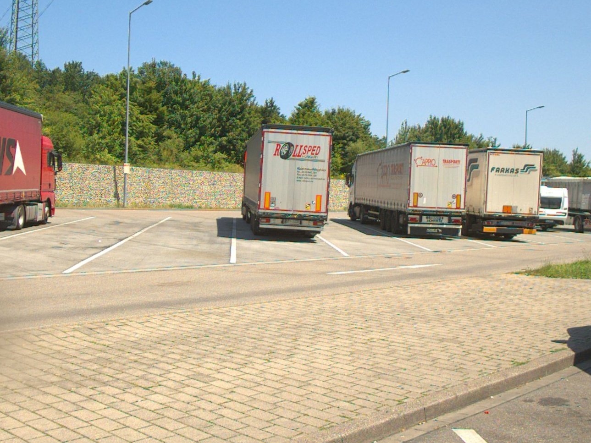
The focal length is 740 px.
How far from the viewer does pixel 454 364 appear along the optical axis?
6.99 m

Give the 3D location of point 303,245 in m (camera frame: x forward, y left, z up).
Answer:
(25.06, -0.28, -0.79)

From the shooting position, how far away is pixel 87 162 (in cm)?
4841

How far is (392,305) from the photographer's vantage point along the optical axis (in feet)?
34.0

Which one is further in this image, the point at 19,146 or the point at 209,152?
the point at 209,152

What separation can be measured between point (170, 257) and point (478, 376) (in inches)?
541

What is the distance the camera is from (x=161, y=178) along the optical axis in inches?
1992

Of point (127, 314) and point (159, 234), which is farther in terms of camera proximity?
point (159, 234)

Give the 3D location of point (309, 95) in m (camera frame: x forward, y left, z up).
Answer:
(70.46, -1.33, 11.44)

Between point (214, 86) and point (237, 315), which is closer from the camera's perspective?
point (237, 315)

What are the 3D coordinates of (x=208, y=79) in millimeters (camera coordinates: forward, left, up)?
(58575, 6916, 10762)

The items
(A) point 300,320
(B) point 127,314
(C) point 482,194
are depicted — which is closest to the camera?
(A) point 300,320

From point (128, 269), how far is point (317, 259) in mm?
6051

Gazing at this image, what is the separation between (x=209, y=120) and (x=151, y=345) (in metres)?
51.1

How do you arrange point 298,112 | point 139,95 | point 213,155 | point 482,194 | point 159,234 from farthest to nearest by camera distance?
point 298,112
point 213,155
point 139,95
point 482,194
point 159,234

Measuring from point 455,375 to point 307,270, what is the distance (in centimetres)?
1026

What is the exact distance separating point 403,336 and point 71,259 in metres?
11.4

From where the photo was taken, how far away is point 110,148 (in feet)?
166

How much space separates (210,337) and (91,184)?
1596 inches

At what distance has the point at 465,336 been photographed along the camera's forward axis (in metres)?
8.25

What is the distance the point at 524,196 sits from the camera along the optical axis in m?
33.8

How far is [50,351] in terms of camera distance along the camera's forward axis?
659 cm

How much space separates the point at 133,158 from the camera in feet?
169
